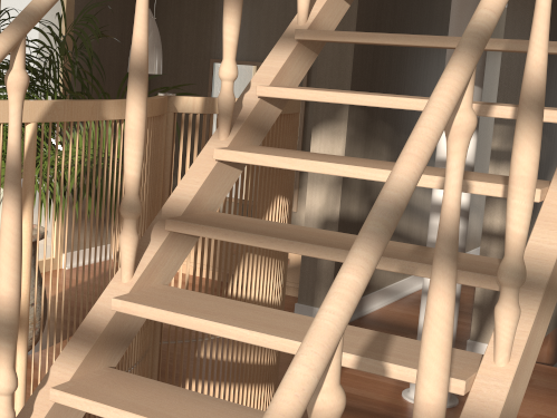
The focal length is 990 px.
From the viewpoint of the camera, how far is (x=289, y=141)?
11.3ft

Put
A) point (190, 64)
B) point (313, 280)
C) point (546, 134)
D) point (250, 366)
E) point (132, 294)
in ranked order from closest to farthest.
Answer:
1. point (132, 294)
2. point (250, 366)
3. point (546, 134)
4. point (313, 280)
5. point (190, 64)

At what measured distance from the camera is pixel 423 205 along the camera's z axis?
8.07 metres

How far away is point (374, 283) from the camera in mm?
7361

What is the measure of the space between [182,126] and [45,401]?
1087mm

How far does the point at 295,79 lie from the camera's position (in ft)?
9.91

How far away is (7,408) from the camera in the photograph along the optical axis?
208 centimetres

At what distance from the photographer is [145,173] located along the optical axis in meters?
2.76

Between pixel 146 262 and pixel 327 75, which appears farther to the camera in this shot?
pixel 327 75

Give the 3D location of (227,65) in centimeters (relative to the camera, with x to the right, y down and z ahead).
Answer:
(-14, -39, 270)

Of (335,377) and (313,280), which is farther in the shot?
(313,280)

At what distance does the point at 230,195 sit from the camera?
10.4ft

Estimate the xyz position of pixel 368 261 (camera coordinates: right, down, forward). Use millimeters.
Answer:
(114, 67, 1275)

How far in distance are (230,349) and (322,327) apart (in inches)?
83.2

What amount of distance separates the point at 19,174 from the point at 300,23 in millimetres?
1307

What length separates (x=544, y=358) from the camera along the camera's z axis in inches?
278

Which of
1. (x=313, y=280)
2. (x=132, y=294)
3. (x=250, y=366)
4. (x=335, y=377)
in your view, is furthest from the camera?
(x=313, y=280)

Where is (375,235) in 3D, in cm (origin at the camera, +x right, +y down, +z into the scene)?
(12, 3, 130)

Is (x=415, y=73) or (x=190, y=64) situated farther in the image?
(x=190, y=64)

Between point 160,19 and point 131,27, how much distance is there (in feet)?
1.13

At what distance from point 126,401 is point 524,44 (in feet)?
4.59

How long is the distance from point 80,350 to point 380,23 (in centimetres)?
489

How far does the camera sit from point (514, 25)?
5974 mm
